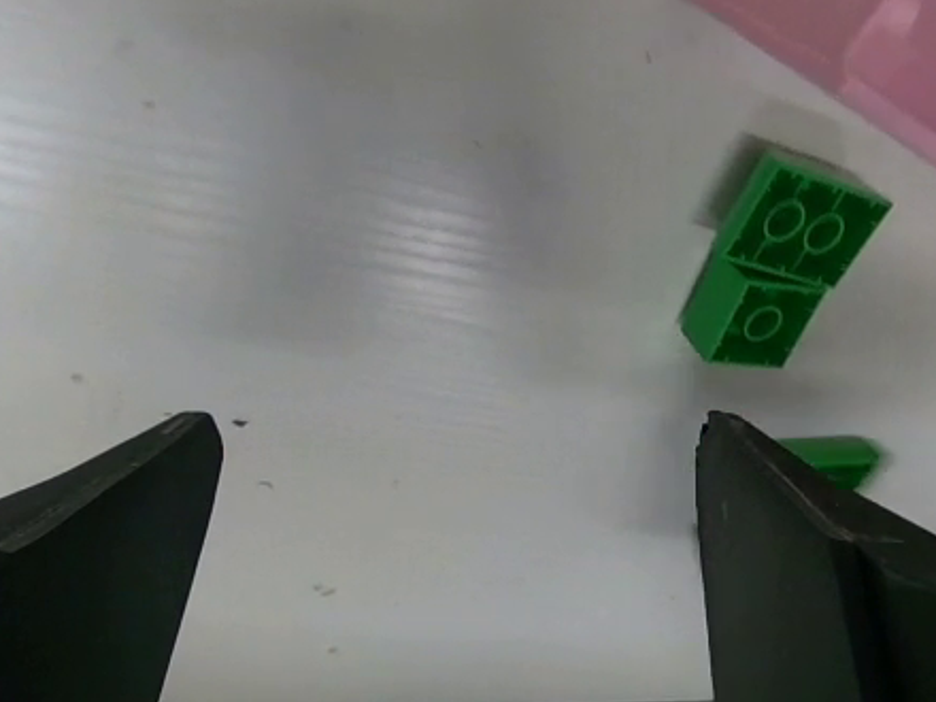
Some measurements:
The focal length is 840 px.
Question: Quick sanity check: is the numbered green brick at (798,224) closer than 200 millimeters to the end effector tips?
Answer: yes

